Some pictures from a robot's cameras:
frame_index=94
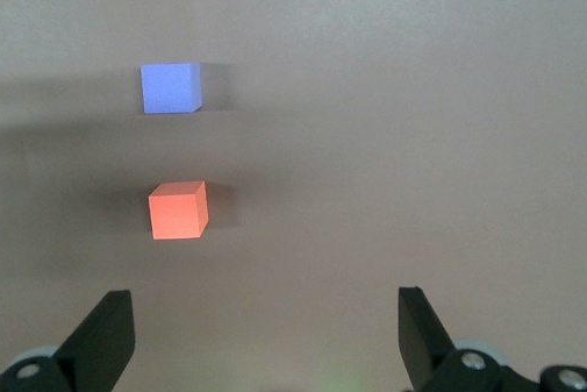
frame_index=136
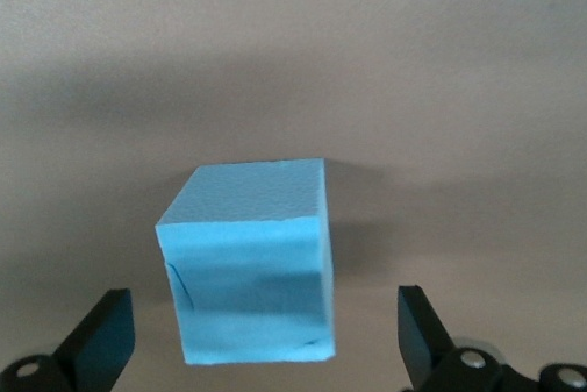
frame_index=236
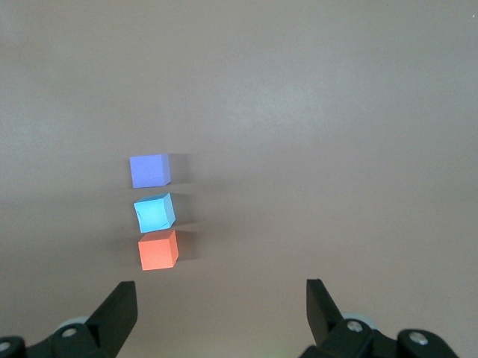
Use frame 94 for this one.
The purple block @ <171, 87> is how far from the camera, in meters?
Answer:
Approximately 0.552 m.
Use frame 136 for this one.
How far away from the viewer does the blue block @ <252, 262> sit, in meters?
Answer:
Depth: 0.146 m.
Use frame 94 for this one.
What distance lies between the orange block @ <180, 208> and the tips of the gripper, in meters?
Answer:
The fingertips are 0.442 m from the orange block @ <180, 208>.
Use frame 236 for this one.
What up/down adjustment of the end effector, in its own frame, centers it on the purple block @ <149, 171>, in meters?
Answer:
Just 0.032 m up.
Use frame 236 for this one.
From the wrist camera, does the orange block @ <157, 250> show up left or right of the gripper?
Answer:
Left, judging by the image.
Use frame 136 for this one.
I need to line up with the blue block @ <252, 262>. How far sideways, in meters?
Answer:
My estimate is 0.004 m to the left.
